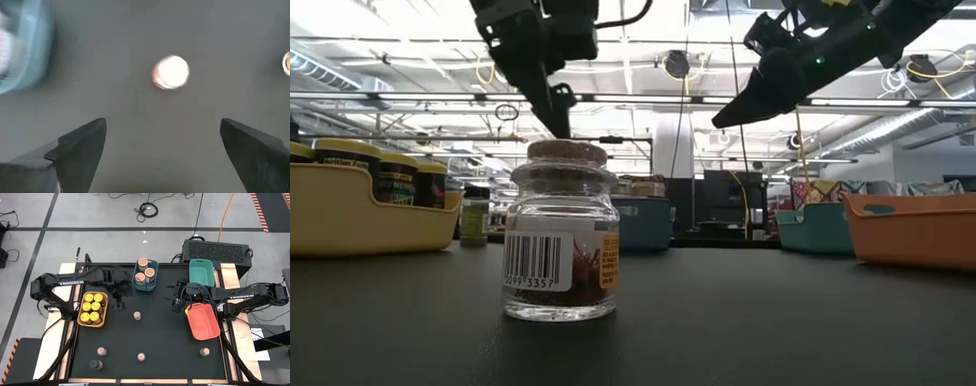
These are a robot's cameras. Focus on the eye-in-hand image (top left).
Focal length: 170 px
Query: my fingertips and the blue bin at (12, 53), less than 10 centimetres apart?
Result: Nope.
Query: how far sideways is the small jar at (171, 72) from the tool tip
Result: Roughly 1.8 centimetres right for the small jar at (171, 72).
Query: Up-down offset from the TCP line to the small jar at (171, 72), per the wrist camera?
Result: It's 1.1 centimetres up.
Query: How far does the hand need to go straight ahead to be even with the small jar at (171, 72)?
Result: I'd say 11.8 centimetres.
